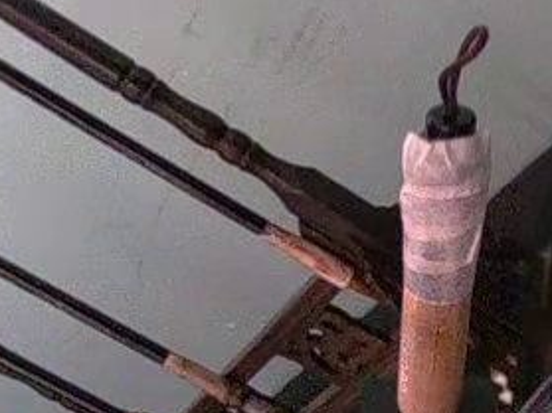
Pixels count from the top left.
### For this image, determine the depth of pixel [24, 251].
Approximately 73 cm

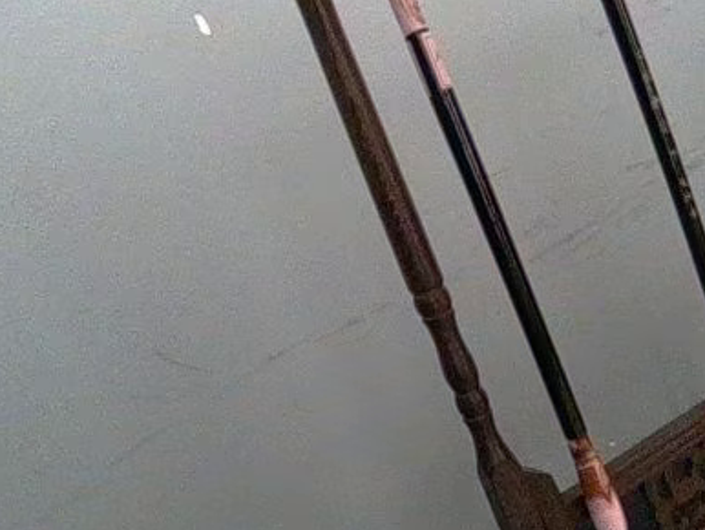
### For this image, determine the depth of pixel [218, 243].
Approximately 39 cm

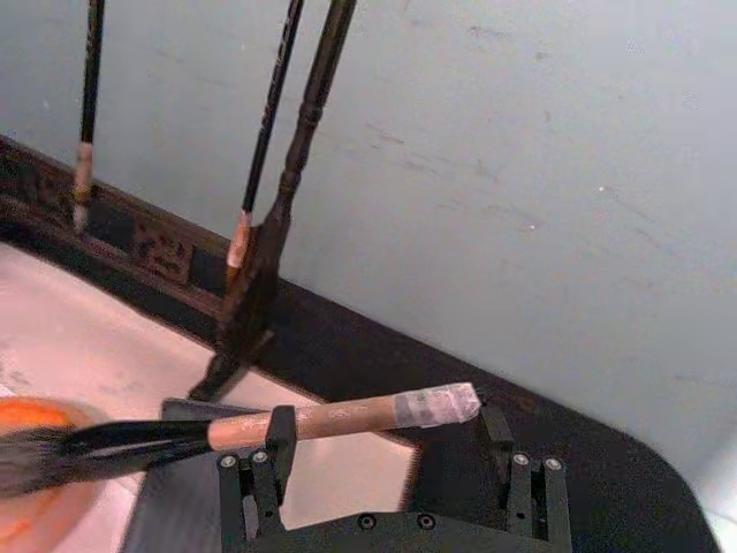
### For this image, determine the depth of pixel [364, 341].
Approximately 45 cm

